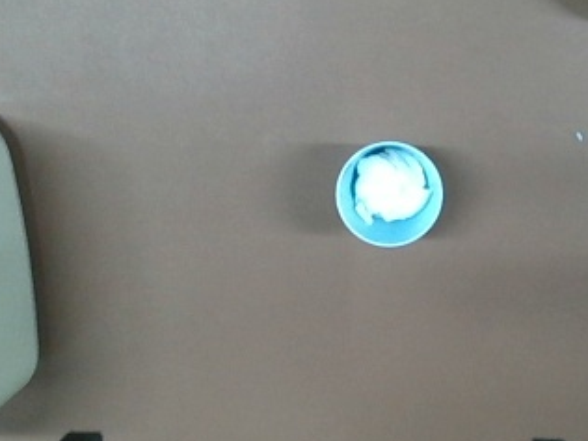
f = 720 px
**Find the depth of the blue cup at (391, 194).**
It's 22.6 inches away.

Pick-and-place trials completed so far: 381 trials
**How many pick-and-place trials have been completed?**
So far, 381 trials have been completed.

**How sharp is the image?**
Slightly soft and grainy

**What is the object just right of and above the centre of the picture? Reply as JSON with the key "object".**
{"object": "blue cup"}

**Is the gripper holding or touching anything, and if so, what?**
No, the gripper doesn't appear to be holding or touching anything.

